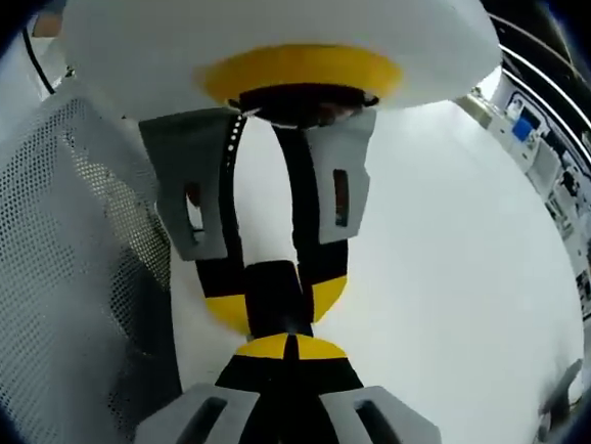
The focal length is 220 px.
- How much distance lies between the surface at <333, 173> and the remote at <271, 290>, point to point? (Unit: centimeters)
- Roughly 8.0 centimetres in a straight line.
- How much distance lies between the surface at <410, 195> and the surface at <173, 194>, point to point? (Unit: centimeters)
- Roughly 24.4 centimetres in a straight line.
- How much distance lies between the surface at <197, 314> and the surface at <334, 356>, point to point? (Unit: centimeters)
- Roughly 10.2 centimetres in a straight line.
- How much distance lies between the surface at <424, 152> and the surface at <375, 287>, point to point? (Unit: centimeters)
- Roughly 27.3 centimetres in a straight line.
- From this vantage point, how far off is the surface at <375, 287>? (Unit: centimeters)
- The depth is 16.0 centimetres.
